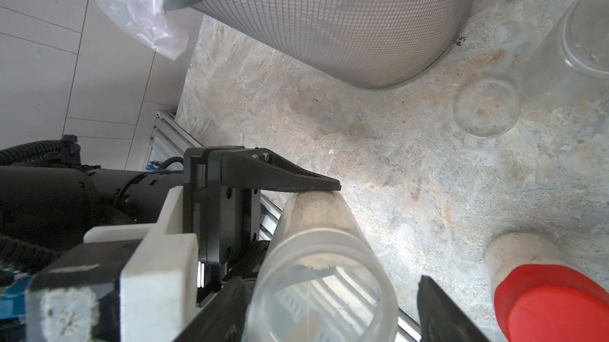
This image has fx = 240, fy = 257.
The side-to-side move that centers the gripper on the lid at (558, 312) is 151 millimeters right.
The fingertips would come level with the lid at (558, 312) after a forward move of 37 millimeters.
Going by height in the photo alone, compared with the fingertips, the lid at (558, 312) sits lower.
